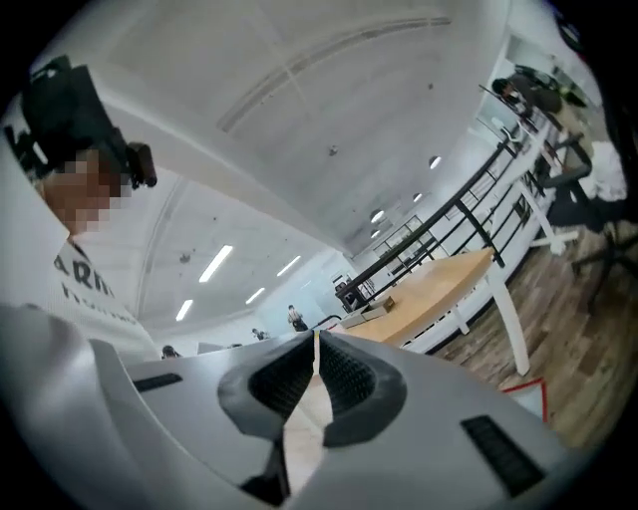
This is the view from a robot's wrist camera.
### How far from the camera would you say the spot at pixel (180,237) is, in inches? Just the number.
99.9

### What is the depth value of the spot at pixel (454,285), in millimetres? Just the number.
457

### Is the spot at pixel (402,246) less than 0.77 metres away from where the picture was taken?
no

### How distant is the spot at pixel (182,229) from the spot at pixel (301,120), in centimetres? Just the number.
308.9

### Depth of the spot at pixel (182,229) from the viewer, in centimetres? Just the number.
245.1

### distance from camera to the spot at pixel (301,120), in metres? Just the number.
2.060

